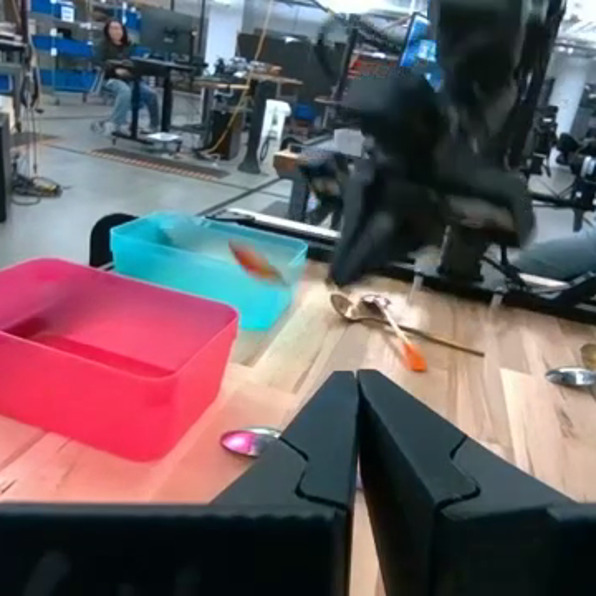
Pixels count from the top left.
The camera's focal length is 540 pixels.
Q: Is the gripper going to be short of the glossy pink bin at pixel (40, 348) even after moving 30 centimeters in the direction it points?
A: nope
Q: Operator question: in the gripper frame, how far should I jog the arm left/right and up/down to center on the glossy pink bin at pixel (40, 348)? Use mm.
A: left by 172 millimeters, down by 78 millimeters
